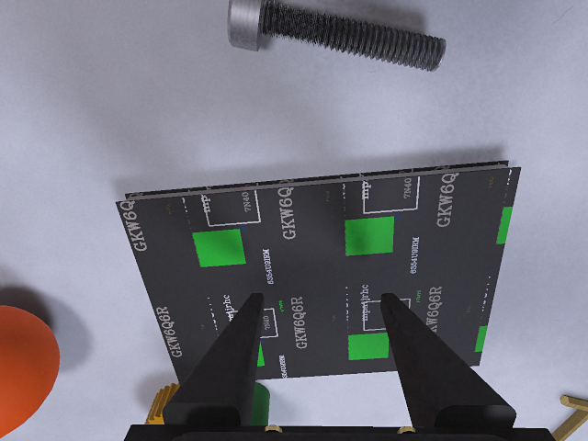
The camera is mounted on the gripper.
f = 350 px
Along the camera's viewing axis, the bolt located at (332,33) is 4.8 in out.
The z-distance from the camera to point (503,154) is 6.2 in.
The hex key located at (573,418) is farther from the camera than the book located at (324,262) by 2.6 in.
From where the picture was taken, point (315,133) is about 6.1 in away.
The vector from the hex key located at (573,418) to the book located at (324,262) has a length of 8.7 in.
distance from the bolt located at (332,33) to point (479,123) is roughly 3.1 in
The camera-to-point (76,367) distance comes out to 8.7 in.
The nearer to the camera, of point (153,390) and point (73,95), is point (73,95).
